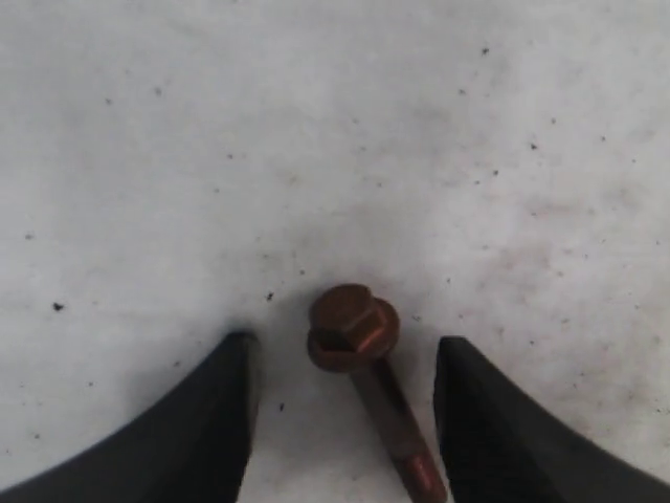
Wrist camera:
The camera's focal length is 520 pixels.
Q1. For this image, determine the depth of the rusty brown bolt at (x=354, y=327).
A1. approximately 0.107 m

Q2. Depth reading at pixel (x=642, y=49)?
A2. approximately 0.107 m

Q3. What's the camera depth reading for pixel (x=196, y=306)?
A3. approximately 0.111 m

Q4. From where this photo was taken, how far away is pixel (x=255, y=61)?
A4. approximately 0.095 m

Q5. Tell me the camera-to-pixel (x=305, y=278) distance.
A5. approximately 0.113 m

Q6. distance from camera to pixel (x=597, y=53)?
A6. approximately 0.106 m

